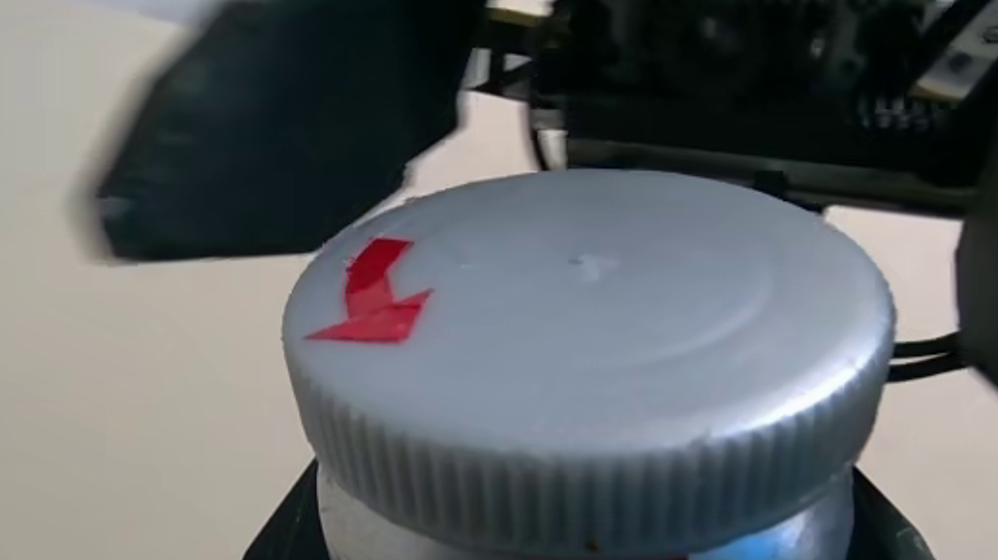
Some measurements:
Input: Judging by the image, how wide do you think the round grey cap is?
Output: 54 millimetres.
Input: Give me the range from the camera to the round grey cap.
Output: 64 millimetres.
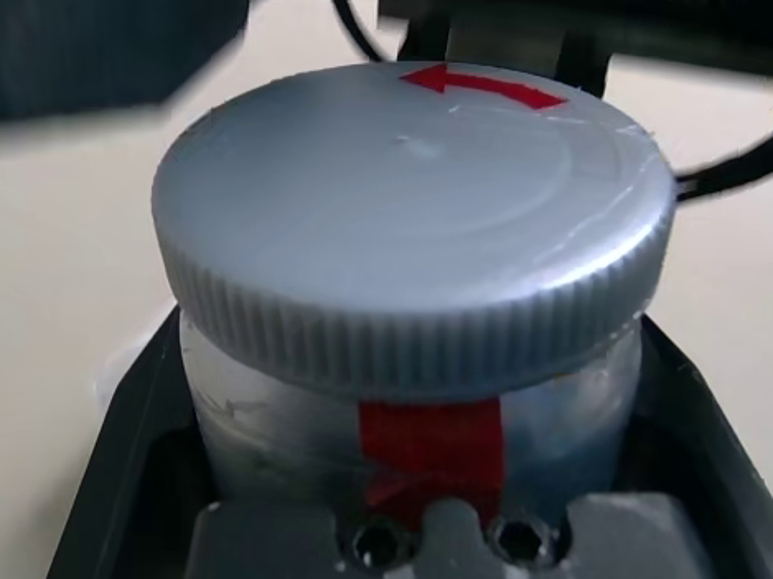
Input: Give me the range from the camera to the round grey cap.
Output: 68 millimetres.
